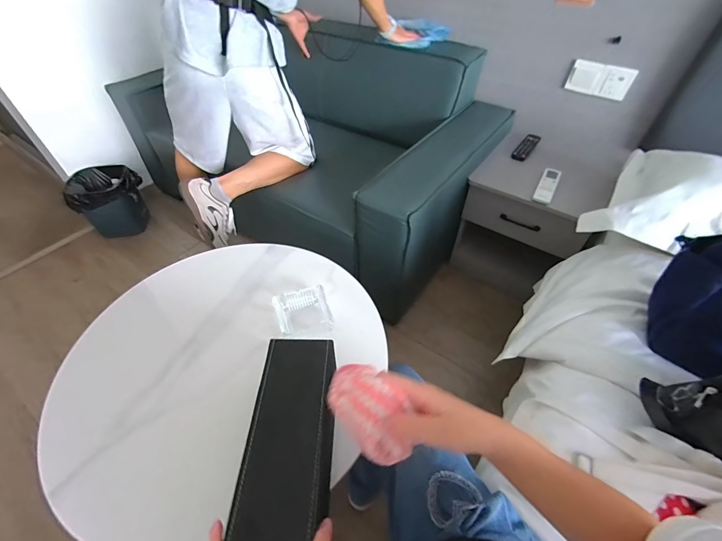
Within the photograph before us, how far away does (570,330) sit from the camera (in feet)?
2.022

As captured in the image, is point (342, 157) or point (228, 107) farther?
point (342, 157)

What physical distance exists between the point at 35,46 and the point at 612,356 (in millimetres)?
1921

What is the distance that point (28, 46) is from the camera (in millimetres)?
1124

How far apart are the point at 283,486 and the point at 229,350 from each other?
32.2cm

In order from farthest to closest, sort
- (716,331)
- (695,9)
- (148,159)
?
1. (148,159)
2. (695,9)
3. (716,331)

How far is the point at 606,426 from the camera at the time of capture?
51.7 cm

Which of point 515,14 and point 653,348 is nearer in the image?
point 653,348

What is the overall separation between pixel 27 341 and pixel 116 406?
1.064 metres

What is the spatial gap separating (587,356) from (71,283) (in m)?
1.800

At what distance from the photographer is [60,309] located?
1.285 meters

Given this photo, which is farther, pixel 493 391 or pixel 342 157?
pixel 342 157

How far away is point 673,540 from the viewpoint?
0.807 ft

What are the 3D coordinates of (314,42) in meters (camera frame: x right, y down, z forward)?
(-0.181, -0.882, 1.262)

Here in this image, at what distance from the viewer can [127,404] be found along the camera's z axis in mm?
535

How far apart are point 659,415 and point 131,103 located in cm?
184.0

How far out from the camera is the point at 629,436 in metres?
0.499

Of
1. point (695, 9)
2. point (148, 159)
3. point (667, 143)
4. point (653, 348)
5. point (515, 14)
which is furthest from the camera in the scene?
point (148, 159)

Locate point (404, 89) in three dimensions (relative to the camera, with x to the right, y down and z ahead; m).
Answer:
(0.173, -0.724, 1.303)

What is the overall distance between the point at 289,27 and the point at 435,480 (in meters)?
1.480

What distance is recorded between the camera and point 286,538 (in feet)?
1.151

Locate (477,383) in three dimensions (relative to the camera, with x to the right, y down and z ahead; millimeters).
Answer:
(388, 375, 1085)

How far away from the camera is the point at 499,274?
1223 millimetres
